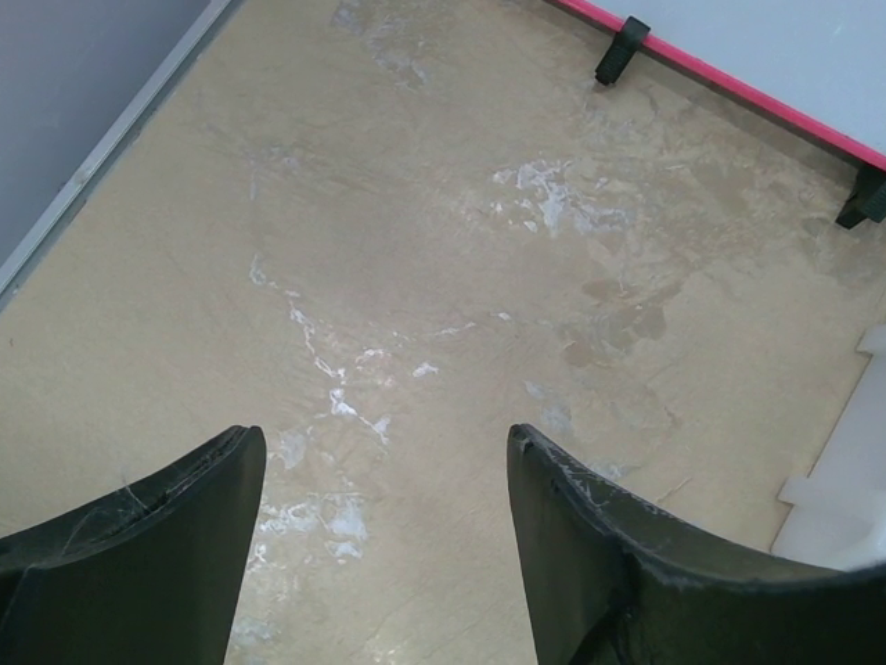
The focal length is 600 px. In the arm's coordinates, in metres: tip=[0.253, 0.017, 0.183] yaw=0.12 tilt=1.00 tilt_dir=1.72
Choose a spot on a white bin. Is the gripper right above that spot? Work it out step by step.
White bin: at (860, 499)
Going straight down, the gripper lands at: (412, 441)
Offset right in the image ≈ 0.192 m
Offset up in the image ≈ -0.024 m
Image right, in the arm's axes = (cos(yaw), sin(yaw)) = (cos(0.12), sin(0.12)) = (0.993, 0.120)
Image up, in the arm's axes = (-sin(yaw), cos(yaw)) = (-0.120, 0.993)
Move = offset right × image right + offset up × image up = 0.192 × (0.993, 0.120) + (-0.024) × (-0.120, 0.993) = (0.194, -0.001) m
Goal = tip + move = (0.253, 0.017) + (0.194, -0.001) = (0.447, 0.016) m
Distance to move = √(0.194² + (-0.001)²) = 0.194 m
Lined up (within 0.02 m)? 0.194 ≥ 0.02, so no
